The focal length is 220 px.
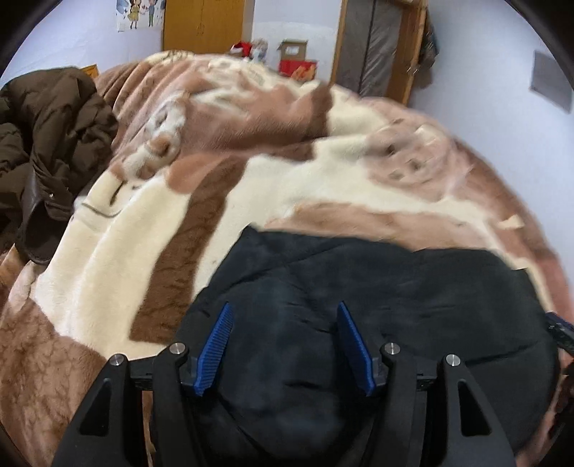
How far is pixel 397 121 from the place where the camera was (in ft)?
1.446

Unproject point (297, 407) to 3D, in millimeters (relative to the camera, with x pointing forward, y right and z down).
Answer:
(90, 7, 81)

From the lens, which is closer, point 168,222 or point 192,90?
point 168,222

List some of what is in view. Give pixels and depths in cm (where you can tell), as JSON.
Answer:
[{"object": "brown-and-cream plush blanket", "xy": [250, 179], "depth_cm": 33.6}, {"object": "black padded jacket", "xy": [377, 287], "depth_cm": 14.3}, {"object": "dark brown puffy coat", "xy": [47, 132]}, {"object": "door", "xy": [377, 43]}, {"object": "wooden wardrobe", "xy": [208, 25]}]

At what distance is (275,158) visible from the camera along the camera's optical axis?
14.49 inches

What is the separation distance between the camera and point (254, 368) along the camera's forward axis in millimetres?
104

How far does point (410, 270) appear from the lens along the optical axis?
0.488 ft

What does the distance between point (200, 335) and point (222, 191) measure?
270 mm

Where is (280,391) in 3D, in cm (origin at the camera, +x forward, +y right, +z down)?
(9.5, -0.2, 7.4)

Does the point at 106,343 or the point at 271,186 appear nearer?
the point at 106,343

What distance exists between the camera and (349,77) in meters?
2.081

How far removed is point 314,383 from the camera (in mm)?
98

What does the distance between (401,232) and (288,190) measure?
0.181m

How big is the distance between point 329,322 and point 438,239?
0.912 feet

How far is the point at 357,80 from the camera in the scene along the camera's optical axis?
210.3 cm

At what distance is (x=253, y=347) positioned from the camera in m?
0.112

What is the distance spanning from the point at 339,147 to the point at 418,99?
244.3 cm

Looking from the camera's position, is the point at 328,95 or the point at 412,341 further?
the point at 328,95
